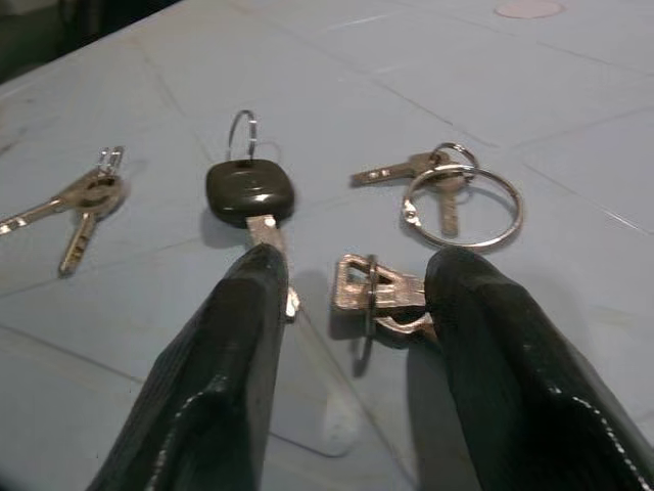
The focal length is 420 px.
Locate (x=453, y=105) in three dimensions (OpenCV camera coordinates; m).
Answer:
(0.063, -0.067, 0.201)

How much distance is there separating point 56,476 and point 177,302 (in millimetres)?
51

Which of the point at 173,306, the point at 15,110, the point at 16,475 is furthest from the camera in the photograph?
the point at 15,110

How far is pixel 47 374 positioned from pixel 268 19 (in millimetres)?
363

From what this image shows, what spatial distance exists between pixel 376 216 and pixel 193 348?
93 mm

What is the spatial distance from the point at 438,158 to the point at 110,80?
0.258m

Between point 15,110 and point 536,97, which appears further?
point 15,110

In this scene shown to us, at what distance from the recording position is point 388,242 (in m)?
0.135

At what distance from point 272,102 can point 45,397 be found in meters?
0.175

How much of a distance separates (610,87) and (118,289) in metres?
0.234

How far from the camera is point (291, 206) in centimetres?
15.0

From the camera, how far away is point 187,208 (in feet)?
0.535

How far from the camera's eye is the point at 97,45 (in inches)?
15.11

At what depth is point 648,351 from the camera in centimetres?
9.6

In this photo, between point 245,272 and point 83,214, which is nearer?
point 245,272

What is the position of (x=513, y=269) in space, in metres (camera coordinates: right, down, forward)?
(0.055, 0.008, 0.120)

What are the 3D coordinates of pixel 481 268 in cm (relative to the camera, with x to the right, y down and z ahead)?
(3.7, 0.6, 9.6)

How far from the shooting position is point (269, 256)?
0.107m

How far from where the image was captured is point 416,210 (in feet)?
0.476

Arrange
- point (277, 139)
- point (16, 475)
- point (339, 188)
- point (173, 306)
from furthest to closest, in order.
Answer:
point (277, 139), point (339, 188), point (173, 306), point (16, 475)

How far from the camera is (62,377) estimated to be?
111 millimetres

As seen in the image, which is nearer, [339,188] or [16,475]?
[16,475]

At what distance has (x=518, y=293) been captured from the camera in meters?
0.076
